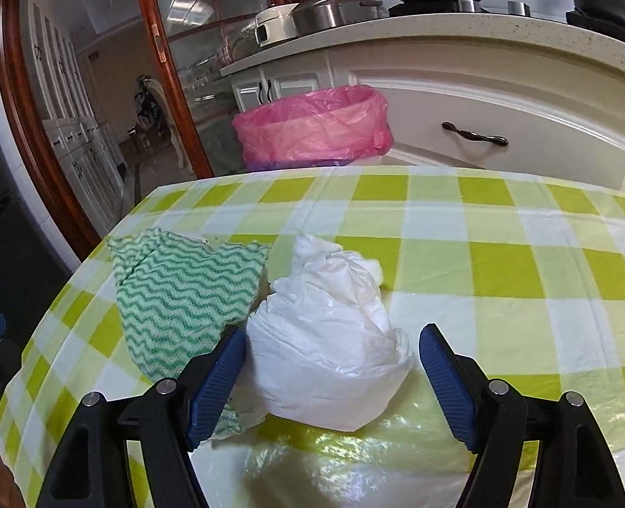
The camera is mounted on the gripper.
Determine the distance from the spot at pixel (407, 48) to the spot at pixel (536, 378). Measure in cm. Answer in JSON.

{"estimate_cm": 51.5}

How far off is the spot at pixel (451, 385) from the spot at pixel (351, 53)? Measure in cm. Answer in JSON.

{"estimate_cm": 63.1}

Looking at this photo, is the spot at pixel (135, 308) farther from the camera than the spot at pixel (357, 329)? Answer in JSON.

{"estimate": true}

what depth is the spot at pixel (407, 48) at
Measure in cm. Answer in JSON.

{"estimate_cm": 38.4}

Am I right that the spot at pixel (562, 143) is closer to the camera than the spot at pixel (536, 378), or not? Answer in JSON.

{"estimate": false}

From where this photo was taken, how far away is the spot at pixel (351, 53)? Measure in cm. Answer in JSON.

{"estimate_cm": 49.4}

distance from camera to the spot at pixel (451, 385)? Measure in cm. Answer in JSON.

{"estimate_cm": 7.7}

